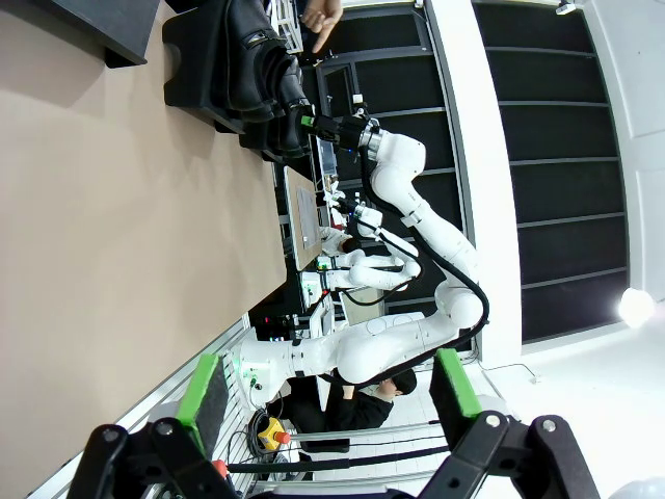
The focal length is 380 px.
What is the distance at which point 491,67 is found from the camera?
4142 millimetres

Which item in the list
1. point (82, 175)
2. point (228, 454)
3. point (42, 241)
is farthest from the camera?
point (228, 454)

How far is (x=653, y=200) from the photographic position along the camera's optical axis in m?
3.359

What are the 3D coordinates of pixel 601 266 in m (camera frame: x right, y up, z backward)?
(3.665, -0.154, -4.211)

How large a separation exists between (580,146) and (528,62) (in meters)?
1.296

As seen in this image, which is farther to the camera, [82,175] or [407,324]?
[407,324]

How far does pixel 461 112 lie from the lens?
4.260 meters

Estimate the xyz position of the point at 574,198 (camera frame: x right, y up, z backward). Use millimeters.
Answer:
(3159, 747, -4170)

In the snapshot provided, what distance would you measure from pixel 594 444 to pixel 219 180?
326.7cm

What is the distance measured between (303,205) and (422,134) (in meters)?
2.874

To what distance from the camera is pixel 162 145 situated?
50.8cm

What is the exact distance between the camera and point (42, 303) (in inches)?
9.96

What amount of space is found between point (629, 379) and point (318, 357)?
377.5 cm

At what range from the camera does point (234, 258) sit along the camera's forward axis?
77.4 cm

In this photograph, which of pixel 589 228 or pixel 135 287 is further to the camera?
pixel 589 228

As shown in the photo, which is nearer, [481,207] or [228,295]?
[228,295]

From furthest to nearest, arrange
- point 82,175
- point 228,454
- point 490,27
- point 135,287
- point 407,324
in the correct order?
point 490,27, point 407,324, point 228,454, point 135,287, point 82,175

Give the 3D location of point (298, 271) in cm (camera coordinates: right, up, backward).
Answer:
(-18.3, -9.1, -208.1)

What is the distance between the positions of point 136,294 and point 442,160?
15.715ft

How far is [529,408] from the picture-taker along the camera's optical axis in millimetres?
3206

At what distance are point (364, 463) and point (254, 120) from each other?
72.5cm

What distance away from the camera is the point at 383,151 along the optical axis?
93.0cm

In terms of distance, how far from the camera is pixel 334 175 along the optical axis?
511.3 centimetres
